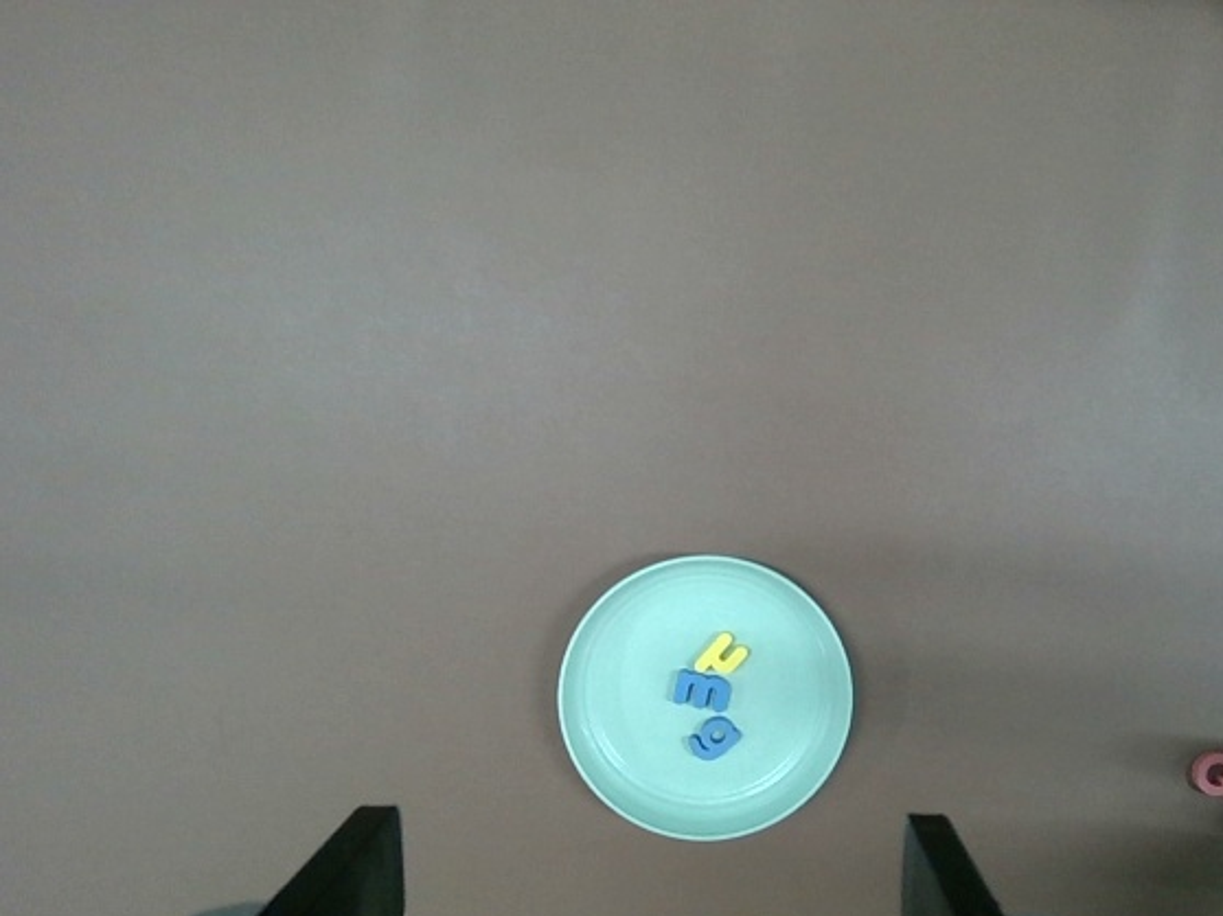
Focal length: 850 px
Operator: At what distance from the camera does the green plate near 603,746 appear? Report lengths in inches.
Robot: roughly 23.4 in
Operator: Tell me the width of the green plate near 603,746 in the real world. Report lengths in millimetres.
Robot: roughly 201 mm
